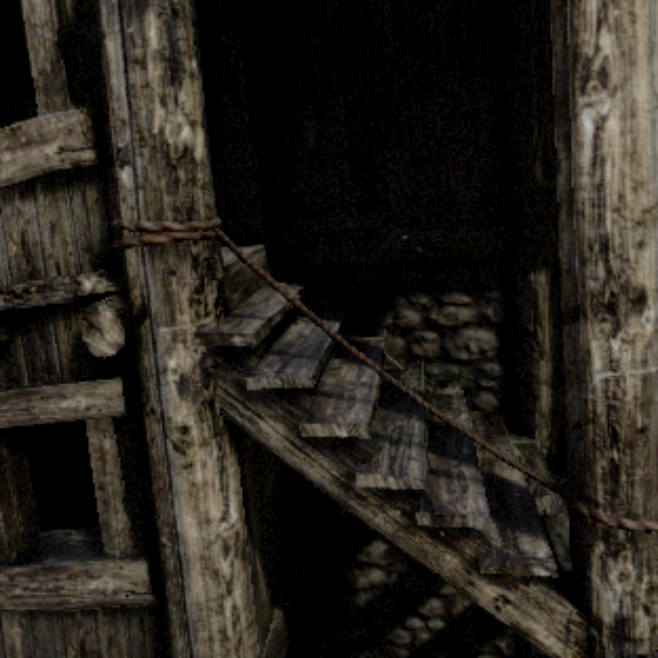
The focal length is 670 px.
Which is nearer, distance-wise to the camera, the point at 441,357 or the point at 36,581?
the point at 36,581

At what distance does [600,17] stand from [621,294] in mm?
1220

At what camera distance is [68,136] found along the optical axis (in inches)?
147

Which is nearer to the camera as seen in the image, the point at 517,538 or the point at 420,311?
the point at 517,538

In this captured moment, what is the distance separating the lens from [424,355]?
5.89m

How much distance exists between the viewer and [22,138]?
377 cm

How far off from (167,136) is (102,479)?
2193mm

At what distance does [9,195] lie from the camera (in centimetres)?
394

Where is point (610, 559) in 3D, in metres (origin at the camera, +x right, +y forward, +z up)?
(1.38, 3.67, -1.16)

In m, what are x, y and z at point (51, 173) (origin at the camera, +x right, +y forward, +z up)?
(-1.69, 3.89, 0.94)

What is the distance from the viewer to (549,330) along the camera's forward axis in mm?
5564

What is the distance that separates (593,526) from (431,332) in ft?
7.94

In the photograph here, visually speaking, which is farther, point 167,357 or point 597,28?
point 167,357

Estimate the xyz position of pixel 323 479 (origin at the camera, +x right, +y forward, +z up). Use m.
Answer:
(-0.05, 3.87, -0.86)

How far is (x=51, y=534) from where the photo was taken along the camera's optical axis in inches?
185

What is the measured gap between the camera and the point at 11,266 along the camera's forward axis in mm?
4023

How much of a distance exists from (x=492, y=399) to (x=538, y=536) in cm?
204

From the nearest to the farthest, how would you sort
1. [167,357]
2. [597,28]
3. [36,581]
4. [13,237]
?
[597,28] < [167,357] < [13,237] < [36,581]

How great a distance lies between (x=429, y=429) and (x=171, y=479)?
1.91 meters

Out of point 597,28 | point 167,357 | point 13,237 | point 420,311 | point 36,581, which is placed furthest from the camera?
point 420,311

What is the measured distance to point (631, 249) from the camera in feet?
11.0

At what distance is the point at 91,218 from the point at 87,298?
49 cm

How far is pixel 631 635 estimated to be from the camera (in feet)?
12.2
